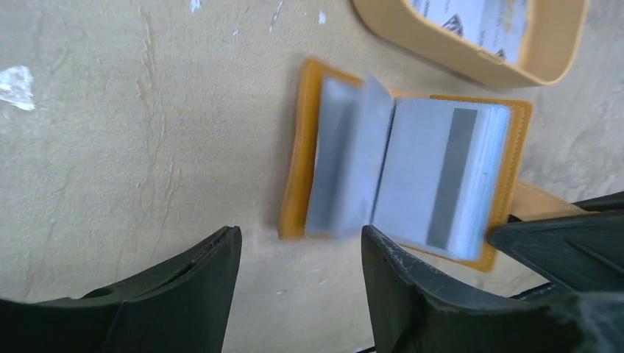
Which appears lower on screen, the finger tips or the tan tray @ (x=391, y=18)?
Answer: the finger tips
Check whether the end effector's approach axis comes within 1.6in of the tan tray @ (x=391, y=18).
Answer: nope
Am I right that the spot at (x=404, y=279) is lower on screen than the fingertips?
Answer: yep
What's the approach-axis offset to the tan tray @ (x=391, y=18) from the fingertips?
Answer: 10cm
